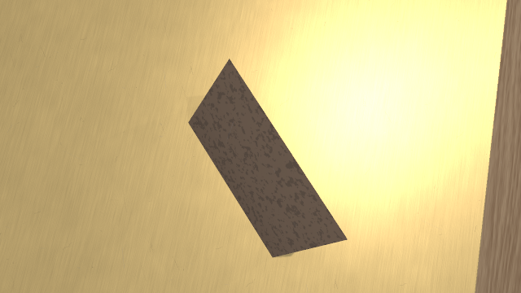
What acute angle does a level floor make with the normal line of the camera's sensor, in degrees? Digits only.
83
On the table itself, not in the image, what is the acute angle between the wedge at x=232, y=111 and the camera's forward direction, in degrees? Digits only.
37
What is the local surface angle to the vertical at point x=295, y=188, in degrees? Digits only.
33
